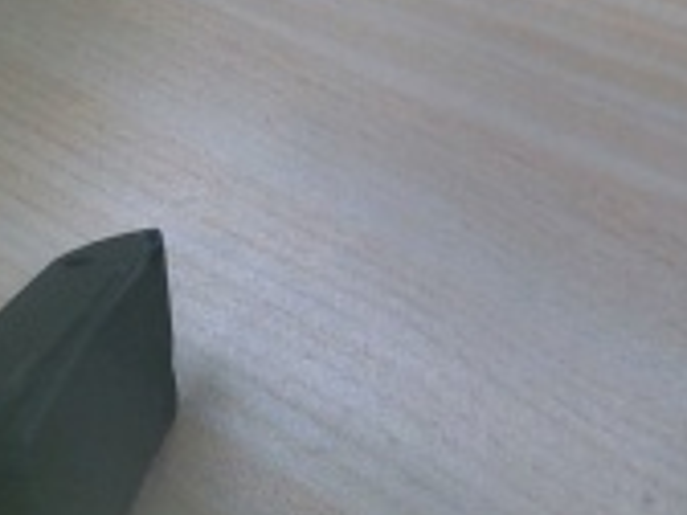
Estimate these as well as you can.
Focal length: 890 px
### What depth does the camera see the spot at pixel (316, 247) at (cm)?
11.6

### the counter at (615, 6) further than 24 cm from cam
no

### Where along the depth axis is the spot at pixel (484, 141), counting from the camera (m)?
0.121

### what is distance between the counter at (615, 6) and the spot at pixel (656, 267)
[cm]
4.4

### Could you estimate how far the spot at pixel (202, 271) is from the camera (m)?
0.115

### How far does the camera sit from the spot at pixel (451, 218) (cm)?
11.6

